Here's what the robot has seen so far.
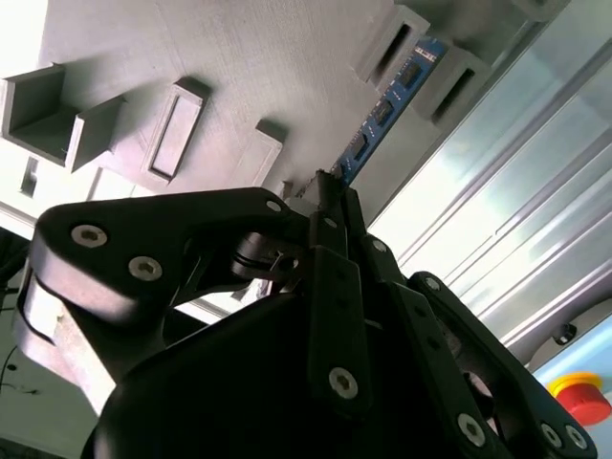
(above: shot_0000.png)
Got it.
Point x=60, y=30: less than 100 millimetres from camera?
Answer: no
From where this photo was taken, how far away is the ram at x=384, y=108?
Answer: 157 millimetres
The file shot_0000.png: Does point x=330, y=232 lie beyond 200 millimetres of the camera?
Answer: no
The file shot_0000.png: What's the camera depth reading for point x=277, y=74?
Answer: 198 millimetres
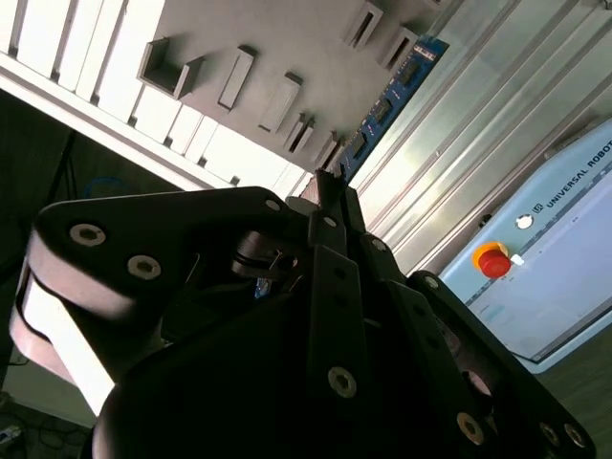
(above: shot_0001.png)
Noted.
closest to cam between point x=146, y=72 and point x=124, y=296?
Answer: point x=124, y=296
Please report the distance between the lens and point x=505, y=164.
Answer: 387 millimetres
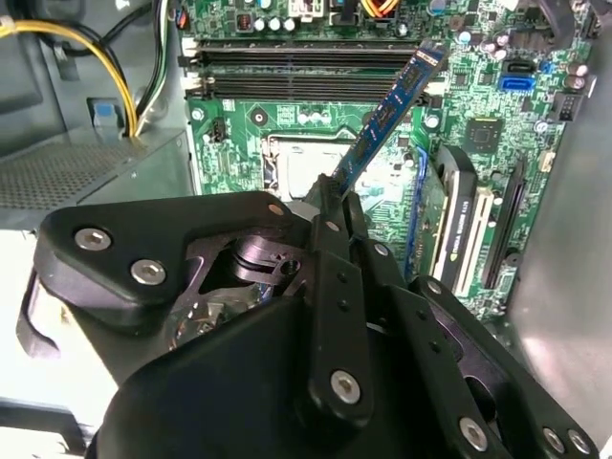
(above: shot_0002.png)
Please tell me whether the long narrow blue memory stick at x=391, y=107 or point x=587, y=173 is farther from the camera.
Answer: point x=587, y=173
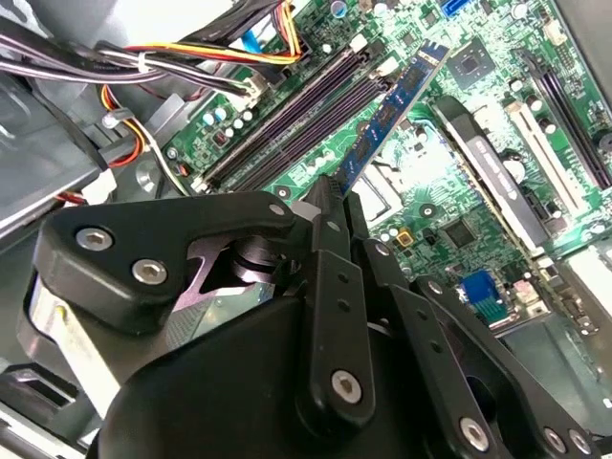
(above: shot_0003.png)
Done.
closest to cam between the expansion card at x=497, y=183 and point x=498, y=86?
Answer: the expansion card at x=497, y=183
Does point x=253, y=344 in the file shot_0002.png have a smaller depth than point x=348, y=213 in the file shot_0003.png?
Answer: yes
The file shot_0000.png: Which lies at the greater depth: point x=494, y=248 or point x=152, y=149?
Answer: point x=494, y=248
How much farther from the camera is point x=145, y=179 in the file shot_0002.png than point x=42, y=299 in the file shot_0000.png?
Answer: 154 millimetres
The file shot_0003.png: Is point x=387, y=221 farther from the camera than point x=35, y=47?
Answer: yes
